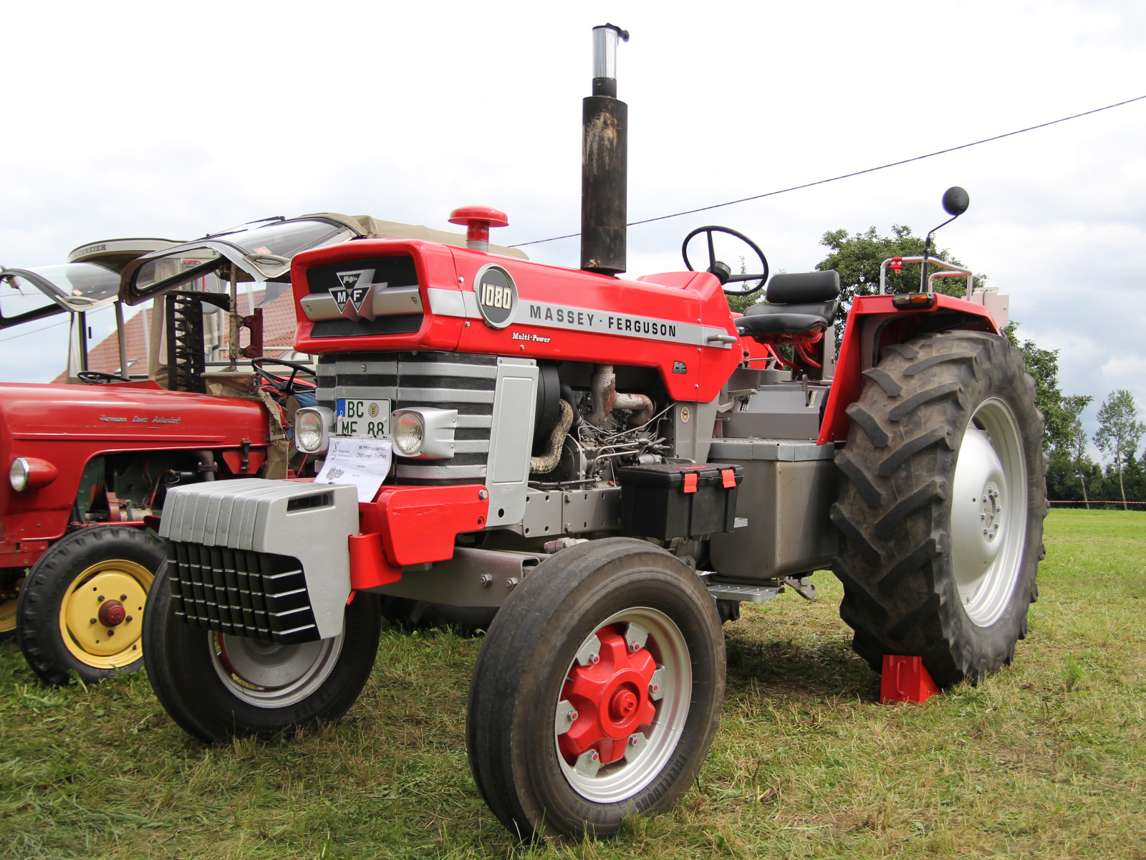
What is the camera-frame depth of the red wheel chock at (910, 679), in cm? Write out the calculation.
Edge pixels: (880, 689), (940, 690)
Real span across the view ≈ 24.9 cm
Span in pixels = √((940 - 880)² + (690 - 689)²) = 60 px
Focal length ≈ 910 px
Depth = focal length × real span / span in pixels = 910 × 24.9 / 60 = 377.6 cm
